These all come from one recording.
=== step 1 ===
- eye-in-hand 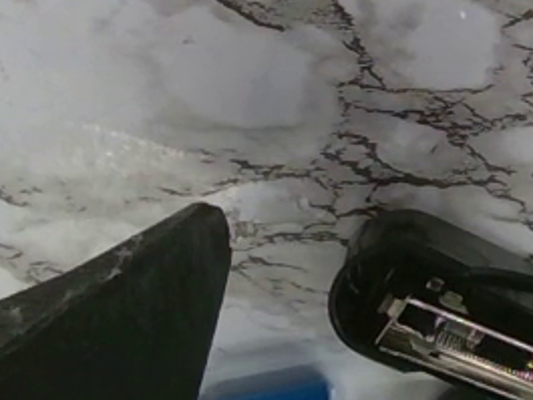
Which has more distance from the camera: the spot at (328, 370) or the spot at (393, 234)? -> The spot at (328, 370).
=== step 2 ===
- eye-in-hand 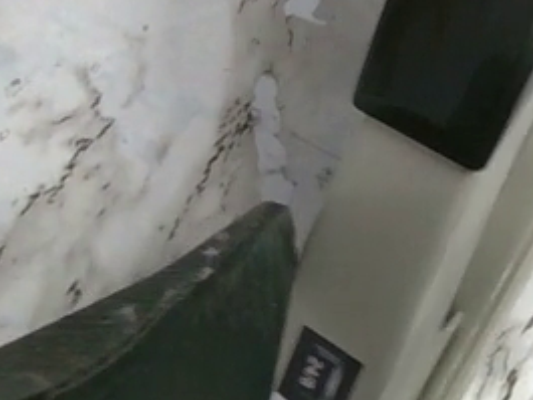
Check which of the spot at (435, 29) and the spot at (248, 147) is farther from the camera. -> I think the spot at (248, 147).
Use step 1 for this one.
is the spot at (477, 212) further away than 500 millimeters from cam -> no
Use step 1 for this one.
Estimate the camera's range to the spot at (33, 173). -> 201 millimeters.
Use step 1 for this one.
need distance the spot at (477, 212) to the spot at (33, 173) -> Looks like 95 millimeters.
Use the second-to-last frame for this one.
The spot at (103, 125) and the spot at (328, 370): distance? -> roughly 77 millimeters
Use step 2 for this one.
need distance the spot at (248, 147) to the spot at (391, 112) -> Roughly 58 millimeters.
